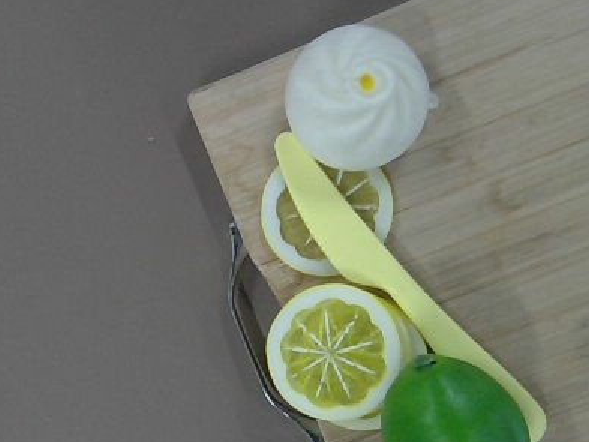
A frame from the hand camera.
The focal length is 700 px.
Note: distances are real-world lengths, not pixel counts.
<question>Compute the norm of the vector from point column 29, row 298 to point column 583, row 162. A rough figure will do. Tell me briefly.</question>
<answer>My estimate is 26 cm.</answer>
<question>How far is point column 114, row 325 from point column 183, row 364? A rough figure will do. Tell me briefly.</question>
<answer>I'd say 4 cm.</answer>
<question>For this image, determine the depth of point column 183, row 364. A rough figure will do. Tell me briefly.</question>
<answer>Point column 183, row 364 sits about 33 cm away.</answer>
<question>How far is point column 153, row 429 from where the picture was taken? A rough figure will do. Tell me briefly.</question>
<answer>33 cm.</answer>
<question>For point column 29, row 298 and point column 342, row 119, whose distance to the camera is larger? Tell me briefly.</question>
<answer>point column 29, row 298</answer>
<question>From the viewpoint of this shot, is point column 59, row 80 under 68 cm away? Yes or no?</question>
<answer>Yes</answer>
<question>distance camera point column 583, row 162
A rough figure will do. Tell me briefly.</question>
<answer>It's 32 cm away.</answer>
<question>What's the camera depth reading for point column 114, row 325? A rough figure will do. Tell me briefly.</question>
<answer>Roughly 33 cm.</answer>
